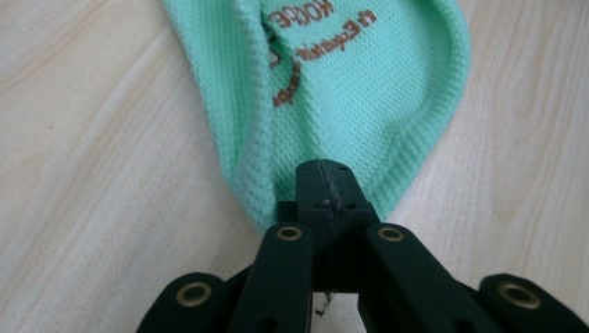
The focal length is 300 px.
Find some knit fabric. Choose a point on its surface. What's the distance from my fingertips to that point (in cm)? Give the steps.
Where the fingertips would meet: pixel (320, 186), depth ≈ 11.4 cm
Knit fabric: pixel (329, 75), depth ≈ 11.1 cm
Forward = object depth - fingertip depth = 11.1 - 11.4 = -0.3 cm
Right of the fingertips ≈ 0.3 cm
Down from the fingertips ≈ -4.1 cm
Distance = √(forward² + right² + down²) = √((-0.3)² + 0.3² + (-4.1)²) = 4.1 cm
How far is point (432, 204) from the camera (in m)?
0.120
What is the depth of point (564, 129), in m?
0.139
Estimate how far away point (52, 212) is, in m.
0.102
